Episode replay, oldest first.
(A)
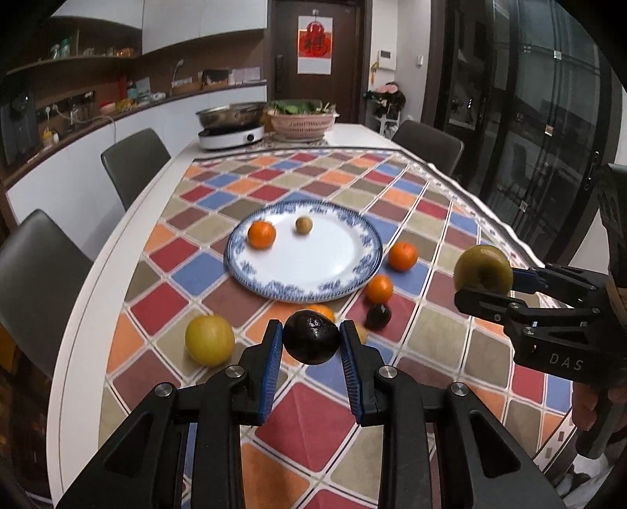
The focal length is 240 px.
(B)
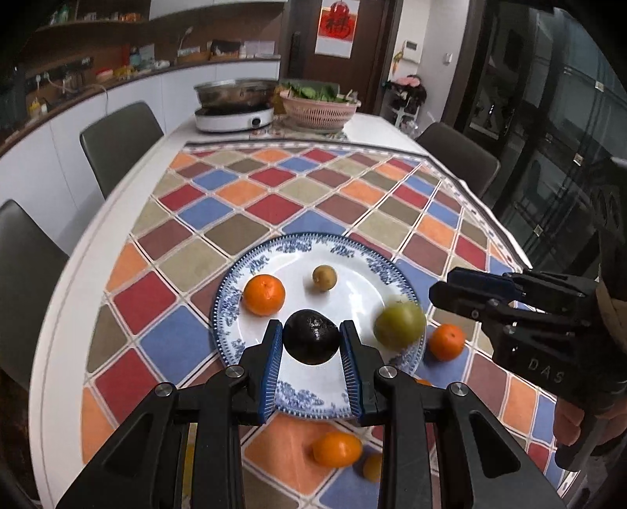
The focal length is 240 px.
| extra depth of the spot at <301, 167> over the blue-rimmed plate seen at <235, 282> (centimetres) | 21.6 |
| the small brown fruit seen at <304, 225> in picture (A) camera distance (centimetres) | 35.3 |
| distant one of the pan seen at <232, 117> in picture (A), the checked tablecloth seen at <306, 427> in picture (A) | pan |
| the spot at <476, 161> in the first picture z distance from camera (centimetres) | 130.5 |
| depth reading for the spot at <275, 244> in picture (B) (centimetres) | 29.0 |
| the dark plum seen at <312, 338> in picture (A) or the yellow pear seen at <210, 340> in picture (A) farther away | yellow pear |
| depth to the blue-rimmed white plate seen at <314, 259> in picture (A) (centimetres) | 32.4 |
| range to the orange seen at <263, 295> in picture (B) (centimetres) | 21.7 |
